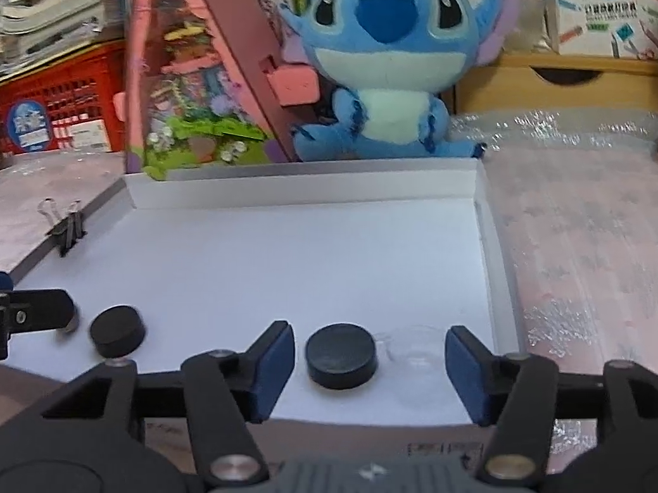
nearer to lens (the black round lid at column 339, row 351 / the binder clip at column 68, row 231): The black round lid.
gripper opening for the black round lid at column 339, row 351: 3.2 cm.
